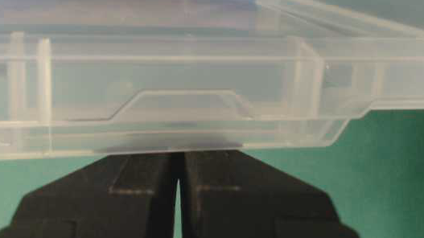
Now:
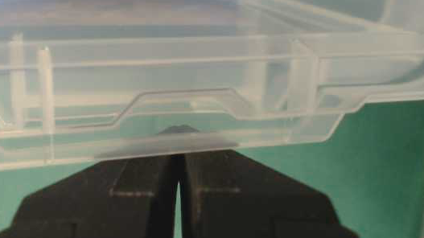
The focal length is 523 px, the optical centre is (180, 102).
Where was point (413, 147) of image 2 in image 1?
out of view
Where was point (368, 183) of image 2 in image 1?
[388, 200]
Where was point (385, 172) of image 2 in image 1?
[407, 188]
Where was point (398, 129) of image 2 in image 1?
[422, 142]
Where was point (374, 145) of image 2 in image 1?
[396, 159]
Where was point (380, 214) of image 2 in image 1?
[399, 232]
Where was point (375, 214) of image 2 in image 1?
[394, 232]
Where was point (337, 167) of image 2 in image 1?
[356, 182]
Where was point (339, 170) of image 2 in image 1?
[358, 185]
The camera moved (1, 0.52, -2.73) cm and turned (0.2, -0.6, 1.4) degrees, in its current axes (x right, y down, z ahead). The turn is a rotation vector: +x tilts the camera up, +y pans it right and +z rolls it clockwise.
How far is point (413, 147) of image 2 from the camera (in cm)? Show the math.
Match in image 1: out of view, so can't triangulate
Estimated depth: about 38.5 cm
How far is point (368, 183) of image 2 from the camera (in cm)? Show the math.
Match in image 1: (388, 200)
Lens distortion: small
Without the rotation = (388, 200) rotated by (-0.2, 0.6, -1.4) degrees = (397, 197)
Shift in x = 397 - 368 = 29 px
Pixels from centre = 397 - 180 = 217 px
Depth = (focal length * move right - pixels from centre * move ahead) / shift = (523 * 1 - 217 * (-2.73)) / 29 = (523 - (-592.41)) / 29 = 1115.41 / 29 = 38.5 cm
